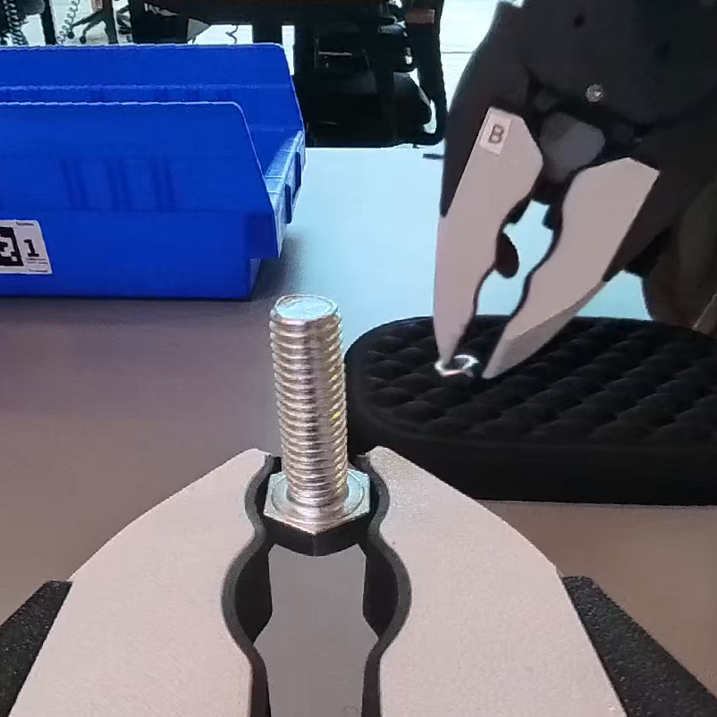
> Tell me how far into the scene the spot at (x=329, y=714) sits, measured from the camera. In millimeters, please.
Close to 182 mm.
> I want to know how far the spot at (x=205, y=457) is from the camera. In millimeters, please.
It's about 290 mm away.
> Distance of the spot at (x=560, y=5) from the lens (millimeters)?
It's about 282 mm away.
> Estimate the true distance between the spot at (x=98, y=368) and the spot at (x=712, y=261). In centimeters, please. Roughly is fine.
About 30 cm, straight-line.
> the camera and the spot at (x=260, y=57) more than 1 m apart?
No.
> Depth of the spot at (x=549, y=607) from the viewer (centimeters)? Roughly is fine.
Somewhere near 9 cm.
